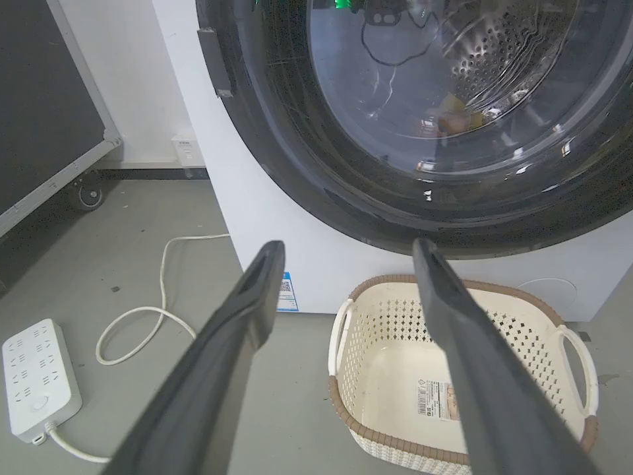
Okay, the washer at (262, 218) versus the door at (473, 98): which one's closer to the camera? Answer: door
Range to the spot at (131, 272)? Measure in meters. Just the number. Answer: 0.83
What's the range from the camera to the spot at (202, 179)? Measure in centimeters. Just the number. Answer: 114
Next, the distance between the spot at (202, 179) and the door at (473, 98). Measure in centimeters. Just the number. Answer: 98
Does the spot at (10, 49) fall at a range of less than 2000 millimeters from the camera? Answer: yes
